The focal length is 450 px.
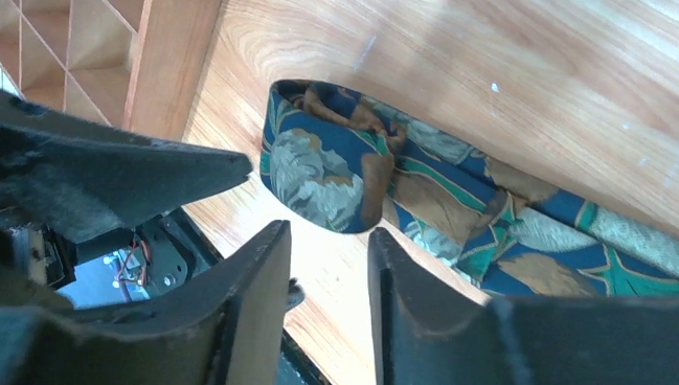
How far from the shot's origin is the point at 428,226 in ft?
0.733

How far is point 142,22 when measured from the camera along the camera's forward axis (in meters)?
0.264

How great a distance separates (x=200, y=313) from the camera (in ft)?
0.250

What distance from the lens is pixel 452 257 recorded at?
220 millimetres

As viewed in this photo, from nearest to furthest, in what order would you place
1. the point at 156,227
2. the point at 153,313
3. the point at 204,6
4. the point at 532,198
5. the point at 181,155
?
the point at 153,313 → the point at 181,155 → the point at 532,198 → the point at 204,6 → the point at 156,227

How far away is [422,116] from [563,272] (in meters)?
0.095

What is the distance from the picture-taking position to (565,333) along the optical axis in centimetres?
3.2

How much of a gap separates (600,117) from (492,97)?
0.144 feet

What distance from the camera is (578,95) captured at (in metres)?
0.175

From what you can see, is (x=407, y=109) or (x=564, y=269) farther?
(x=407, y=109)

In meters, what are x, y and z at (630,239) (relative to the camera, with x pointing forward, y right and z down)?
(0.171, 0.112, 0.018)

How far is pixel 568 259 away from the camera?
0.600 feet

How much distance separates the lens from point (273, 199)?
1.020 ft

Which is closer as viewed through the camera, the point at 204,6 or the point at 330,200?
the point at 330,200

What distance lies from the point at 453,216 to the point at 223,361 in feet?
0.485

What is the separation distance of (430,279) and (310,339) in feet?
0.832

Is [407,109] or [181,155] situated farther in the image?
[407,109]

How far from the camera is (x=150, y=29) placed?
0.870ft

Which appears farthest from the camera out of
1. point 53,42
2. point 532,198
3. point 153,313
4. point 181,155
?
point 53,42

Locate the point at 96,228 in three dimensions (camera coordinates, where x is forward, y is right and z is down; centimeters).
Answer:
(17.8, -9.6, 1.4)

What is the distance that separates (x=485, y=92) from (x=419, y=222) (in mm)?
71

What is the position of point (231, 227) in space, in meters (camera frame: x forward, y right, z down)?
(0.353, -0.084, 0.027)

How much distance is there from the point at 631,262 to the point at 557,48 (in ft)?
0.289
